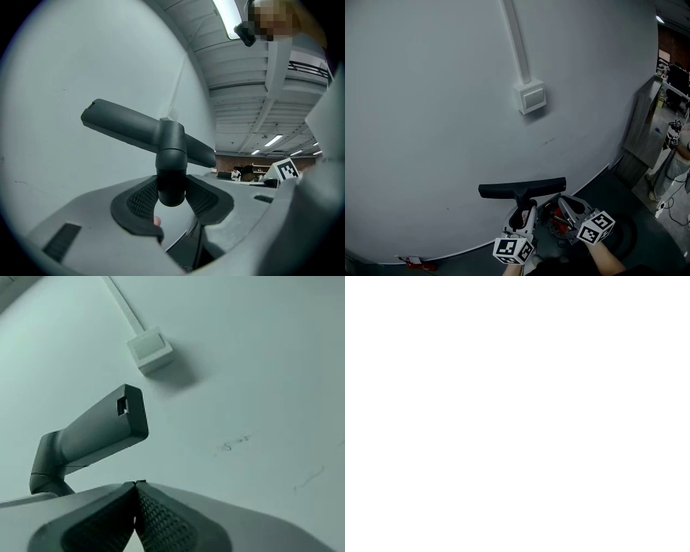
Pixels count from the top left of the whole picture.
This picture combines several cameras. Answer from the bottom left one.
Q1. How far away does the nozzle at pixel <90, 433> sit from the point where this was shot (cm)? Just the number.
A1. 12.3

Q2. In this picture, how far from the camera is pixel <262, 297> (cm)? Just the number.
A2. 39.2

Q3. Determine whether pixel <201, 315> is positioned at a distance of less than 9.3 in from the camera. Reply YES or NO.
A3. NO

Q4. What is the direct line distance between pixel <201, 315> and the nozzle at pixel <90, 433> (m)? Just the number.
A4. 0.417

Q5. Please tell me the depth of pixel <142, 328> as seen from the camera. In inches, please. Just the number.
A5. 15.9

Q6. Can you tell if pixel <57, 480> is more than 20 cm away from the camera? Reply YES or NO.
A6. NO

